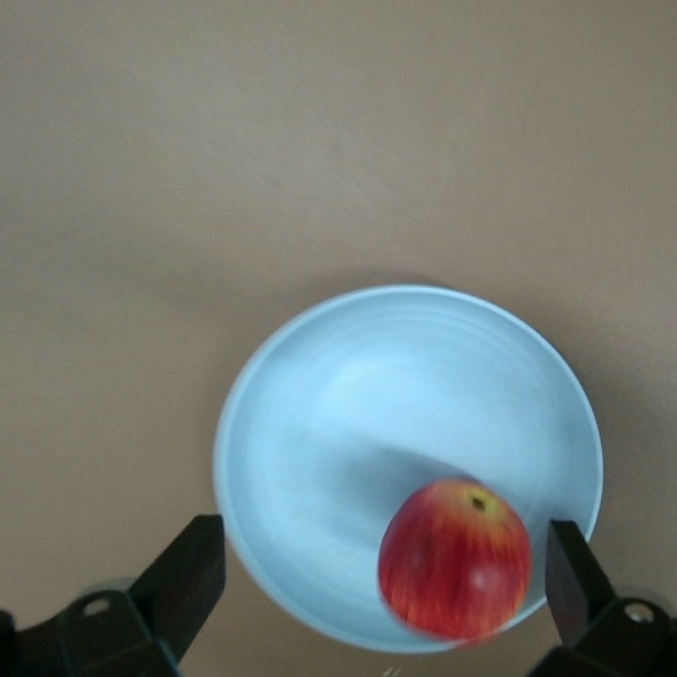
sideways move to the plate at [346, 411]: 30 mm to the left
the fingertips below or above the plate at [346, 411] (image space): below
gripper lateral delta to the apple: 26 mm to the right
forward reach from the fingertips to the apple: 79 mm
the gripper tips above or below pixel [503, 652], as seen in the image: above
